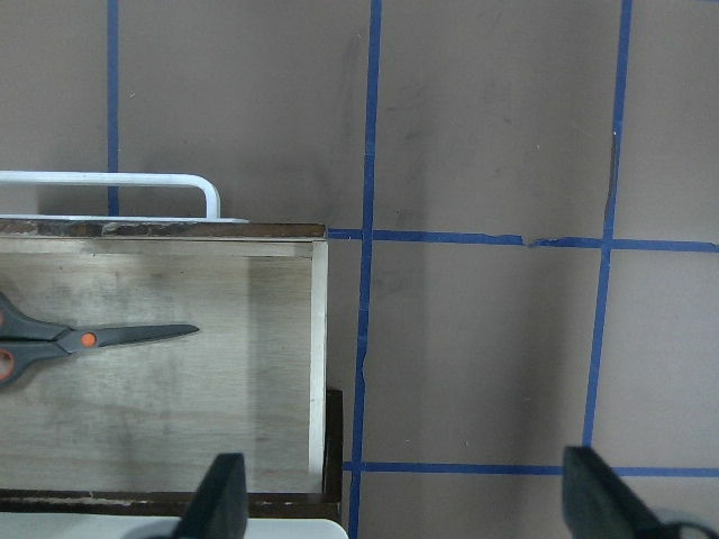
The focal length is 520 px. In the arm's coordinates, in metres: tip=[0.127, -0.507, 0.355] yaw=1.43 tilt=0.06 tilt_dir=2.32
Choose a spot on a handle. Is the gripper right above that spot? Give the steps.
Handle: pixel (8, 176)
Going straight down, the gripper lands at: (364, 308)
Gap right in the picture ≈ -0.246 m
Gap up in the picture ≈ 0.118 m
Picture right, in the arm's axes = (cos(yaw), sin(yaw)) = (cos(1.43), sin(1.43)) = (0.140, 0.990)
Picture up, in the arm's axes = (-sin(yaw), cos(yaw)) = (-0.990, 0.140)
Move = gap right · picture right + gap up · picture up = -0.246 · (0.140, 0.990) + 0.118 · (-0.990, 0.140) = (-0.151, -0.227) m
Target = tip + move = (0.127, -0.507) + (-0.151, -0.227) = (-0.024, -0.734) m
Length of the move = √((-0.151)² + (-0.227)²) = 0.273 m
Lined up (within 0.02 m)? 0.273 ≥ 0.02, so no
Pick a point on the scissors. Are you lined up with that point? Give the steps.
Scissors: pixel (30, 341)
Going straight down, the gripper lands at: (364, 308)
Gap right in the picture ≈ -0.252 m
Gap up in the picture ≈ -0.001 m
Picture right, in the arm's axes = (cos(yaw), sin(yaw)) = (cos(1.43), sin(1.43)) = (0.140, 0.990)
Picture up, in the arm's axes = (-sin(yaw), cos(yaw)) = (-0.990, 0.140)
Move = gap right · picture right + gap up · picture up = -0.252 · (0.140, 0.990) + (-0.001) · (-0.990, 0.140) = (-0.034, -0.250) m
Target = tip + move = (0.127, -0.507) + (-0.034, -0.250) = (0.093, -0.757) m
Length of the move = √((-0.034)² + (-0.250)²) = 0.252 m
Lined up (within 0.02 m)? 0.252 ≥ 0.02, so no
